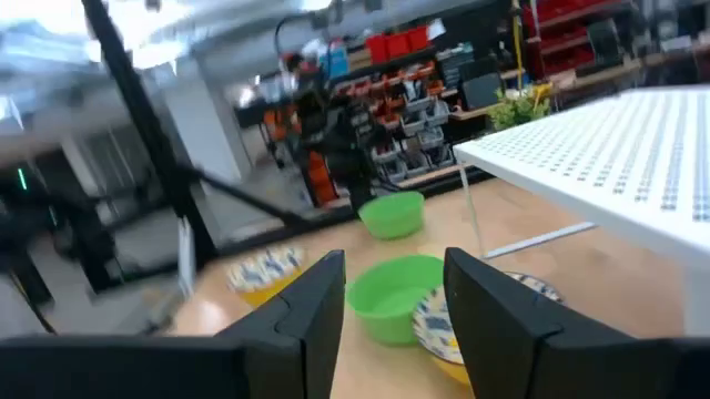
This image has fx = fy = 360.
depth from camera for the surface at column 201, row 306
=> 60.9 cm.
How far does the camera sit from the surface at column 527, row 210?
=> That's 58.0 cm.
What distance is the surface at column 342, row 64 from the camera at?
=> I'd estimate 246.5 cm.
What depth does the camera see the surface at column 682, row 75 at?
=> I'd estimate 242.0 cm.
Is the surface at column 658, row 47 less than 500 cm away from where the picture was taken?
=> Yes.
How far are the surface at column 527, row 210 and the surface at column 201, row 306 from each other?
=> Somewhere around 56.7 cm.
